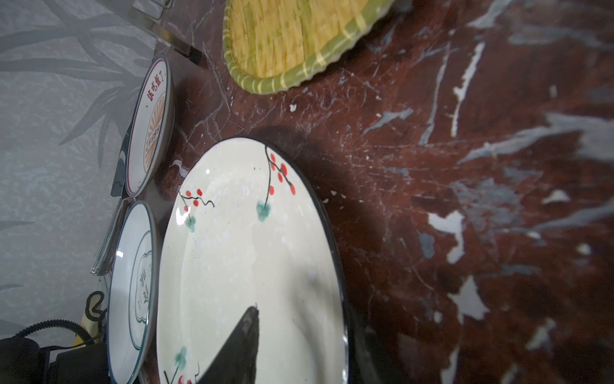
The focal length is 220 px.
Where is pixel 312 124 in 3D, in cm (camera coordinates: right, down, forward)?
(0.8, -3.9, 13.1)

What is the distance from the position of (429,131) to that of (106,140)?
25.94 inches

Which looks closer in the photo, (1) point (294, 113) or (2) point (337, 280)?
(2) point (337, 280)

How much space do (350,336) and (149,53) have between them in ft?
2.294

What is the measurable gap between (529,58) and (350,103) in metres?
0.064

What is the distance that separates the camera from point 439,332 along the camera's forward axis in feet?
0.249

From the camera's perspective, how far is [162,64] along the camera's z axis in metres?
0.325

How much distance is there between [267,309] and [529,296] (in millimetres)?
109

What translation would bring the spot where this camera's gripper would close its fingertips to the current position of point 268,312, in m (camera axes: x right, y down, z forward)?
(-0.016, 0.012, 0.028)

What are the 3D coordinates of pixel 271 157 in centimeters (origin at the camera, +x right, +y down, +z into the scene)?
(-1.5, -1.9, 11.9)

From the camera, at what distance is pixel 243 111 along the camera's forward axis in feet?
0.612

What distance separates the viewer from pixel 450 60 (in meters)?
0.085

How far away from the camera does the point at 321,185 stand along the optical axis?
0.120 m

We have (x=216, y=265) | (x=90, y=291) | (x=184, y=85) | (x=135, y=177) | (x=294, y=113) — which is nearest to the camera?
(x=294, y=113)

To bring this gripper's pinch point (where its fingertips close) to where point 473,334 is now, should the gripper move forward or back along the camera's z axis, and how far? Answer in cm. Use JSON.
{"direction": "back", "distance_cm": 2.4}

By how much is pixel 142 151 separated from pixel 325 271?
0.423 metres

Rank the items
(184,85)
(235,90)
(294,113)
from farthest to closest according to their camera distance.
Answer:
(184,85)
(235,90)
(294,113)

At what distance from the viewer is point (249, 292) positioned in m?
0.137

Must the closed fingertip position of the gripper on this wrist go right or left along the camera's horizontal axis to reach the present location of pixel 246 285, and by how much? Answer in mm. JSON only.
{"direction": "left", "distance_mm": 33}

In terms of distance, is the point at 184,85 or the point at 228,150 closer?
the point at 228,150

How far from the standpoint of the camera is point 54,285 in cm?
48.9

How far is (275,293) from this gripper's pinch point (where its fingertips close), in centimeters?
2.9

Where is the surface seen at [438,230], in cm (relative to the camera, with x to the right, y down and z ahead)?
(5.2, 1.3, 8.0)

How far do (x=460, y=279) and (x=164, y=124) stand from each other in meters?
0.309

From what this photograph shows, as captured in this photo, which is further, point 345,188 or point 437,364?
point 345,188

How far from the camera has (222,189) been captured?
17.2 centimetres

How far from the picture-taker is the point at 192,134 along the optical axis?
25.6 centimetres
